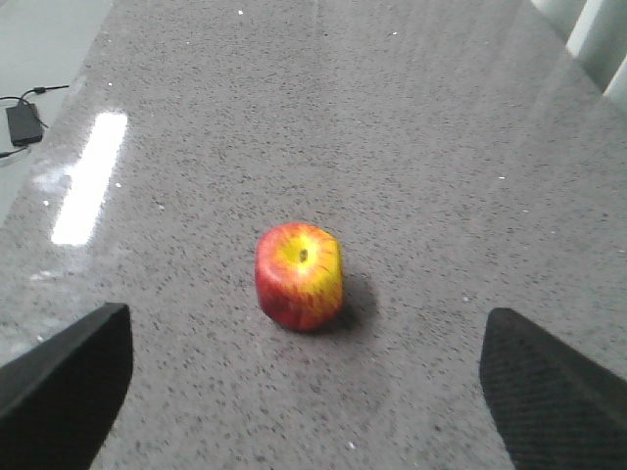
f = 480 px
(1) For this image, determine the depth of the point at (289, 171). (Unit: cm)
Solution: Looks like 48.6 cm.
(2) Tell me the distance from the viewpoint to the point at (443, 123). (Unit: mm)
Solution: Somewhere near 565 mm.
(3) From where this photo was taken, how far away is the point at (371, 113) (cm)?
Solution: Depth: 56.7 cm.
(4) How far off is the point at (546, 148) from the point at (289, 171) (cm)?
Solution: They're about 29.6 cm apart.
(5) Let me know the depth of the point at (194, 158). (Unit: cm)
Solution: Close to 48.6 cm.
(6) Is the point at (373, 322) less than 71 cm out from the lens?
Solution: yes
